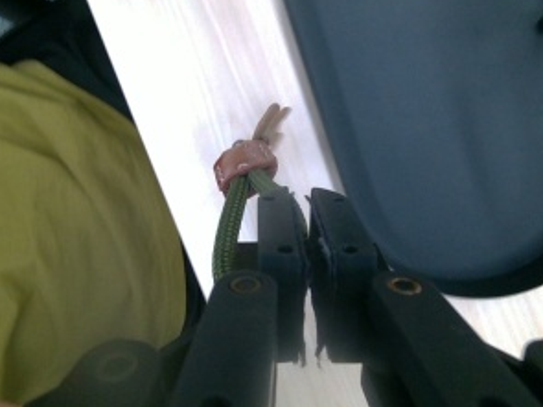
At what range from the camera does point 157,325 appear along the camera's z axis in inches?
14.67

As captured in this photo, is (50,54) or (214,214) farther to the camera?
(50,54)

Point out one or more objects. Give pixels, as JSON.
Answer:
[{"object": "green cord", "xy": [231, 229]}]

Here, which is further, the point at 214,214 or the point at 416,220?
the point at 214,214

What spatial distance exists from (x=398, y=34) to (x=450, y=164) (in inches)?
3.59

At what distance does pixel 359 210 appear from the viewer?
0.279 m

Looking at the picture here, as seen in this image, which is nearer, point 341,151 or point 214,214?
point 341,151

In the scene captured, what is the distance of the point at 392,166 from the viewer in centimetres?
27.2

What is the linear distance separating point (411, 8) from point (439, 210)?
132mm

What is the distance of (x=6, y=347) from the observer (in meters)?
0.335

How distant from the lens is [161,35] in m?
0.279

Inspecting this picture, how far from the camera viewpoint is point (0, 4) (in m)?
0.446

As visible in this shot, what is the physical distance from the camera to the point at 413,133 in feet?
0.871

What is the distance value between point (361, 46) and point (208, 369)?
0.250 metres

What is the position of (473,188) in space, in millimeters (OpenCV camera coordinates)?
(134, -10, 266)

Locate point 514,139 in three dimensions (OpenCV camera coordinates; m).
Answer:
(0.155, -0.041, 0.256)

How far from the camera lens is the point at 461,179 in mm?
266

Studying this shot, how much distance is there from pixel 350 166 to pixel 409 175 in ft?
0.130
